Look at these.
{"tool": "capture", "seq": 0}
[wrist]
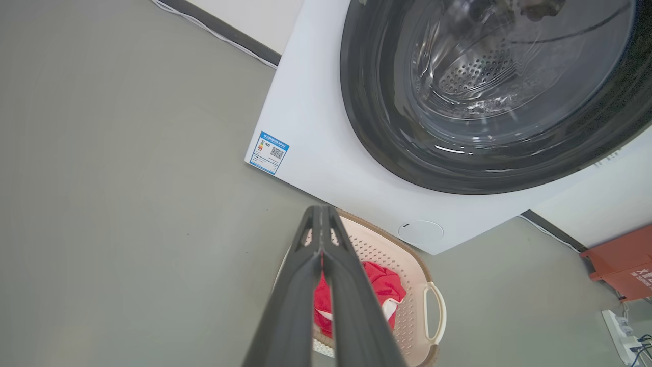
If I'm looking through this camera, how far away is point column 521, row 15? 32.9 centimetres
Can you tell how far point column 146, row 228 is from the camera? 45.1 centimetres
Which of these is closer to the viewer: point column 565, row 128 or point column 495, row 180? Point column 565, row 128
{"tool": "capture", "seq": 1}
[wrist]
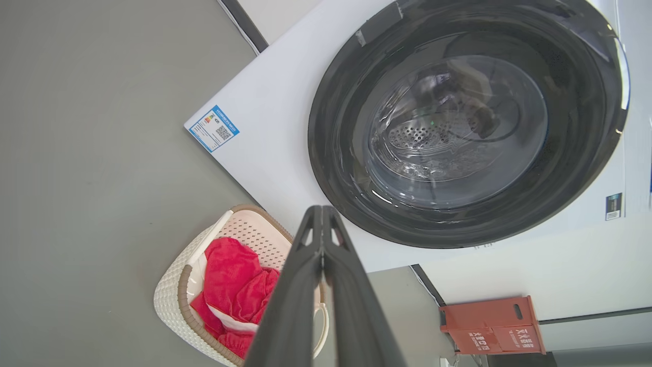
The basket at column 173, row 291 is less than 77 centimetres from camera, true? Yes
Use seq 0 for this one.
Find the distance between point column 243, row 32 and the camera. 89.7 centimetres
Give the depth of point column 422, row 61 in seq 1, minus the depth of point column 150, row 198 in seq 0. -12.3 centimetres
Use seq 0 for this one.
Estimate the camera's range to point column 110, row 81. 60.2 centimetres
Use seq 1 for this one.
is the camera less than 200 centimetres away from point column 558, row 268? Yes
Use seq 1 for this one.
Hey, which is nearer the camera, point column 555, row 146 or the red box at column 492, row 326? Point column 555, row 146
